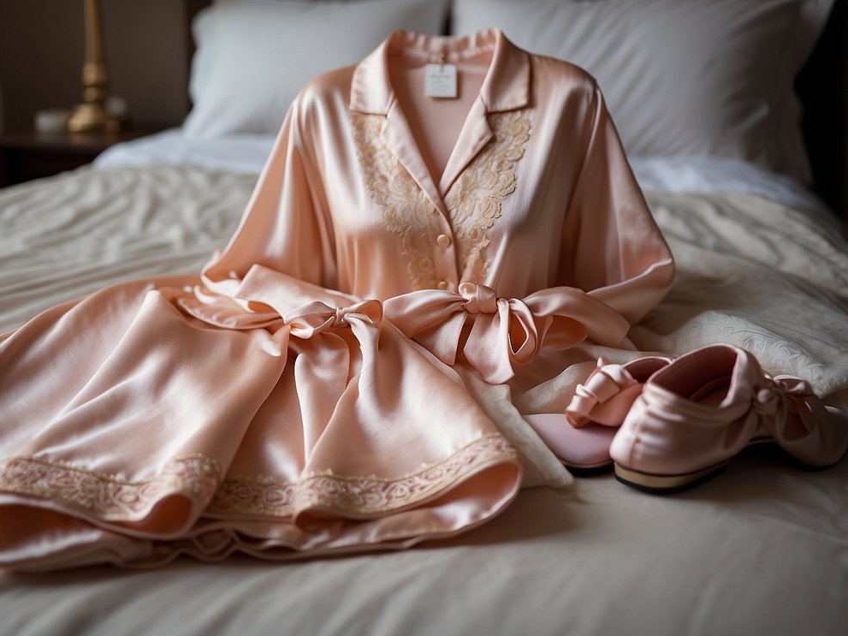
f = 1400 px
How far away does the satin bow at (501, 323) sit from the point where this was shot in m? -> 1.54 m
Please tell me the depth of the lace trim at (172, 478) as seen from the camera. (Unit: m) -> 1.29 m
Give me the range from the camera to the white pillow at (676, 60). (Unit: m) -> 2.52 m
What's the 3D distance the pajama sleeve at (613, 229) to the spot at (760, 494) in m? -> 0.42 m
